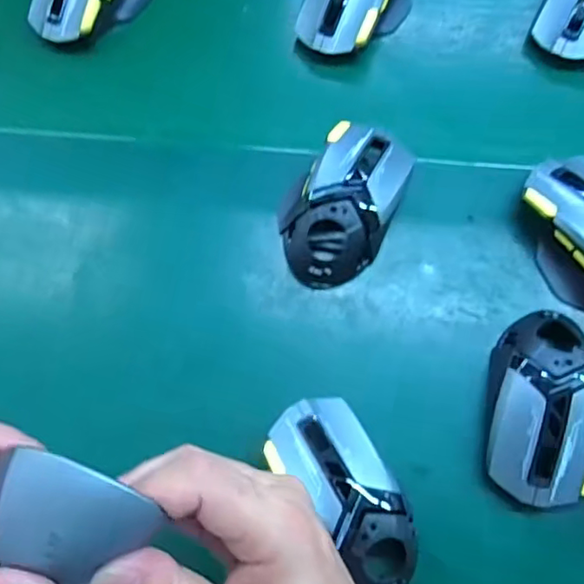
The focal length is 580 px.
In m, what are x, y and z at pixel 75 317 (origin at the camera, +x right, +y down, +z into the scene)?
(-0.147, 0.017, 0.394)

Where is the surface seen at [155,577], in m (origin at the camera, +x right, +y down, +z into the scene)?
(-0.051, 0.106, 0.213)

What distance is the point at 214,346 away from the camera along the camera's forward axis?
397mm

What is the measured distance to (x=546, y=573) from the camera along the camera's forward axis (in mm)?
339

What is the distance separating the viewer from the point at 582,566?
0.337m

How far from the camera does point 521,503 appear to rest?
34.4cm

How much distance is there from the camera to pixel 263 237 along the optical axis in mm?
406

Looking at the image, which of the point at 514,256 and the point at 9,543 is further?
the point at 514,256

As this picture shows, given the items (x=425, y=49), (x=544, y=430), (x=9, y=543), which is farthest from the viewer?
(x=425, y=49)

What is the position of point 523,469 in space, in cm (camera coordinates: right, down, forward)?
(13.7, 10.5, 33.9)

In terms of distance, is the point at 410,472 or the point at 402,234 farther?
the point at 402,234

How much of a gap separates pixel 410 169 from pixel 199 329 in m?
0.185

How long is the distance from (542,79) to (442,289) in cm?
20.5

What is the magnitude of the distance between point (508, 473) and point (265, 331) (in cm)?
17.8

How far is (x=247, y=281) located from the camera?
1.312 feet

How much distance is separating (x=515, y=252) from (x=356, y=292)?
0.373 feet

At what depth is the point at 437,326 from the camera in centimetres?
38.6

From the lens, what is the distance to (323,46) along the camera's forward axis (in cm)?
44.9

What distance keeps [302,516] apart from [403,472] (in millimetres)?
150

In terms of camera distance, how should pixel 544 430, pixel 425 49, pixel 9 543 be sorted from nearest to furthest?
1. pixel 9 543
2. pixel 544 430
3. pixel 425 49

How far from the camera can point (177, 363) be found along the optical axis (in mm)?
396

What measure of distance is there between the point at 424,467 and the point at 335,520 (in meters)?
0.074

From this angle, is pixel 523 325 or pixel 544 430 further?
pixel 523 325
